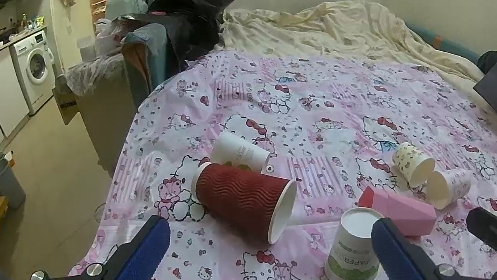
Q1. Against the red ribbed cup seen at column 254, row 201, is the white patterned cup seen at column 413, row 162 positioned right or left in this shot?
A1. right

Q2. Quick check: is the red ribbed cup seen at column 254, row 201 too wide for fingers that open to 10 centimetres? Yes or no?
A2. no

